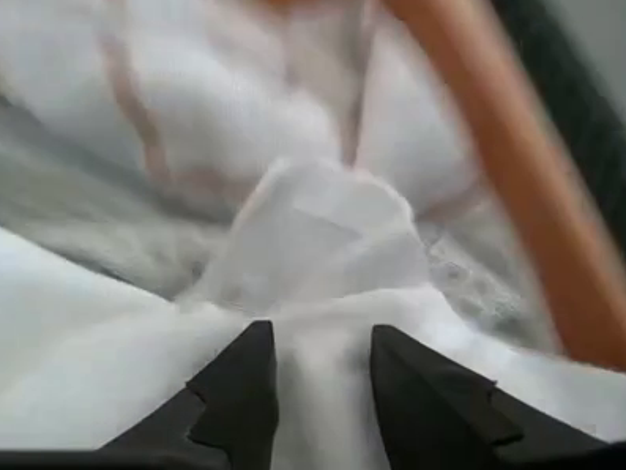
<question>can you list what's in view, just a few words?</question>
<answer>white cloth, striped cloth, orange-brown bar, dark gripper fingers</answer>
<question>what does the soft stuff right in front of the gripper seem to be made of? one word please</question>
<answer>fabric</answer>
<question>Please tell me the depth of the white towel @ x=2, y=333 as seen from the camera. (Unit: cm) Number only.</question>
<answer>11.2</answer>
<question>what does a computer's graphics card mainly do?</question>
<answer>renders images for the display</answer>
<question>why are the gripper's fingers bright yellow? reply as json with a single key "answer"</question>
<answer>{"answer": "they aren't bright yellow, they're black or dark grey"}</answer>
